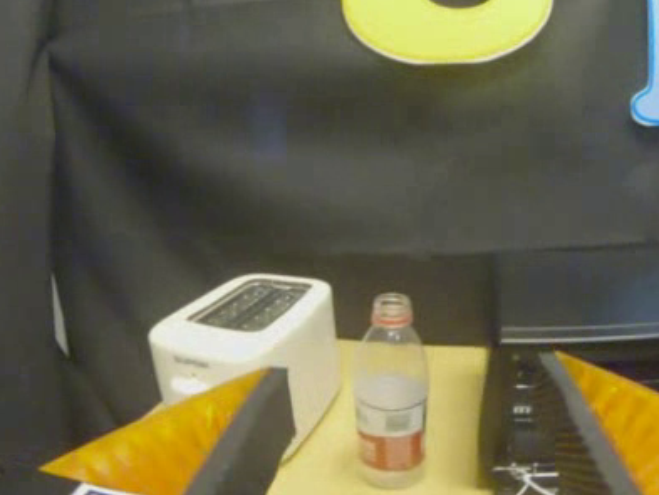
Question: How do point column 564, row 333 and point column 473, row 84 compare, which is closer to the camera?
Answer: point column 564, row 333

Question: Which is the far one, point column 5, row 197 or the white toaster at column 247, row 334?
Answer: point column 5, row 197

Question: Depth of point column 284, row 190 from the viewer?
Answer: 784 millimeters

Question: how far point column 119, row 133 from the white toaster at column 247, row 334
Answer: 522 millimeters

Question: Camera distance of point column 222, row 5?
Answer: 735 millimeters

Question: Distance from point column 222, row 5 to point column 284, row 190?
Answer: 339 millimeters

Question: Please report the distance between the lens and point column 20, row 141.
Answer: 719 millimeters

